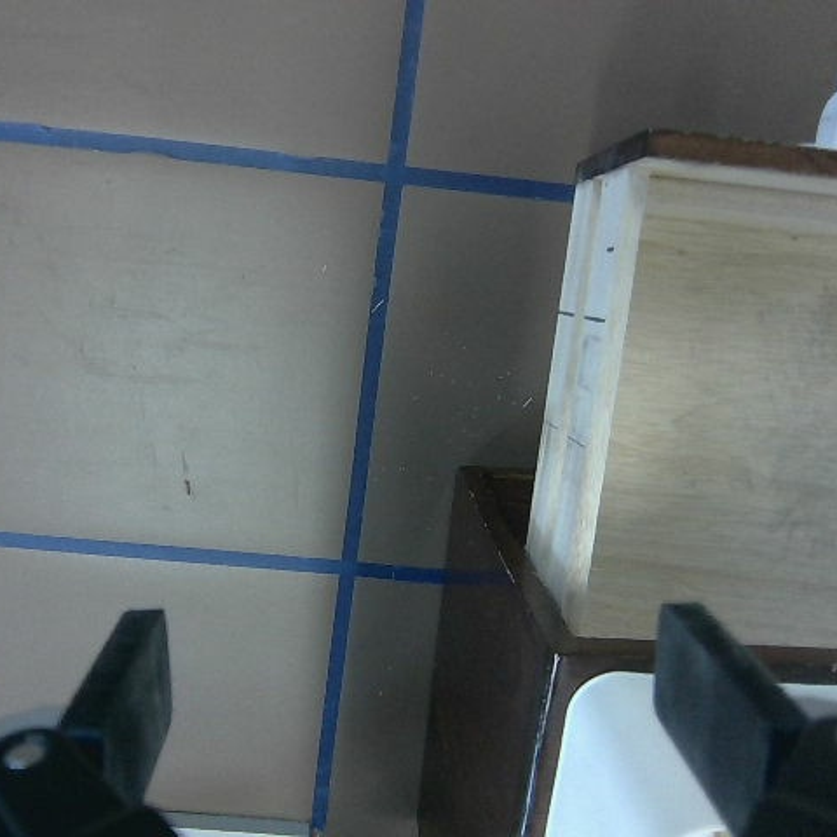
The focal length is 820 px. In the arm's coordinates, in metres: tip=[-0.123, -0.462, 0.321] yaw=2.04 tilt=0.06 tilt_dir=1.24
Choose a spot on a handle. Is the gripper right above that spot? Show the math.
Handle: at (834, 121)
Spot straight below the gripper: (361, 345)
Error right in the picture ≈ 0.176 m
Error up in the picture ≈ 0.106 m
Picture right, in the arm's axes = (cos(yaw), sin(yaw)) = (cos(2.04), sin(2.04)) = (-0.452, 0.892)
Picture up, in the arm's axes = (-sin(yaw), cos(yaw)) = (-0.892, -0.452)
Move = error right × picture right + error up × picture up = 0.176 × (-0.452, 0.892) + 0.106 × (-0.892, -0.452) = (-0.174, 0.109) m
Goal = tip + move = (-0.123, -0.462) + (-0.174, 0.109) = (-0.297, -0.353) m
Distance to move = √((-0.174)² + 0.109²) = 0.205 m
Lined up (within 0.02 m)? 0.205 ≥ 0.02, so no
